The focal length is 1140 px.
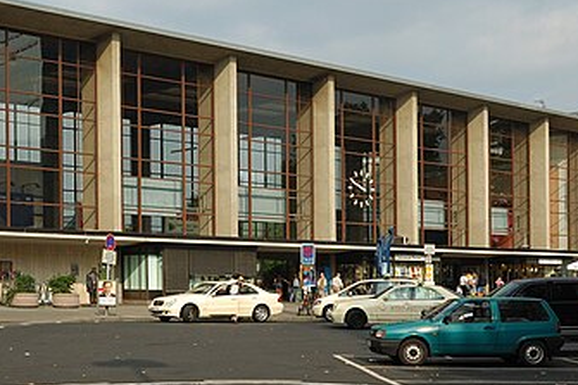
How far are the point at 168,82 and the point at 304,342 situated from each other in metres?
39.3

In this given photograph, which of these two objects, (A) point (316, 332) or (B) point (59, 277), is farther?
(B) point (59, 277)

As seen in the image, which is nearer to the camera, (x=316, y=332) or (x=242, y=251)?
(x=316, y=332)

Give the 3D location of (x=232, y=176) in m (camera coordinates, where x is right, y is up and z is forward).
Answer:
(-3.28, 0.89, 65.64)

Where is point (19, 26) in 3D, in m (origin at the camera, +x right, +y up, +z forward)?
(-14.22, 8.75, 59.85)

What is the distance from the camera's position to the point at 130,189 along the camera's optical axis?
208 feet

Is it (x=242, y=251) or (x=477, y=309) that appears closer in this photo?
(x=477, y=309)

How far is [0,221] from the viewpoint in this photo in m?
58.2

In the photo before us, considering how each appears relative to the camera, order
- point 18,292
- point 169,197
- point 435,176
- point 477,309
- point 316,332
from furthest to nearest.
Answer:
point 435,176 > point 169,197 > point 18,292 > point 316,332 > point 477,309

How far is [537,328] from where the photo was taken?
22.8 m

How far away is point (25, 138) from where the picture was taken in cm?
5979

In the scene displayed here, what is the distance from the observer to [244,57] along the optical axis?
221 feet

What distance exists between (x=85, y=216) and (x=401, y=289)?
101 ft

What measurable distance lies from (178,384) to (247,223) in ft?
167

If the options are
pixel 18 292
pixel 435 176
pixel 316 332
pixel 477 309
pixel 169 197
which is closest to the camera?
pixel 477 309

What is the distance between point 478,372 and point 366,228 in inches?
2092

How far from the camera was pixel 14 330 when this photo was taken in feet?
111

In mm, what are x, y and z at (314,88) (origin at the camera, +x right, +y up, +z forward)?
(1652, 6611, 72813)

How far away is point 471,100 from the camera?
79.9 meters

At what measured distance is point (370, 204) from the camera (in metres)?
73.0

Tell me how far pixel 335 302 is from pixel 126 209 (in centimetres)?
2807

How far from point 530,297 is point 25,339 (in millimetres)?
12893

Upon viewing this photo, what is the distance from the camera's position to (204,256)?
61.9 meters
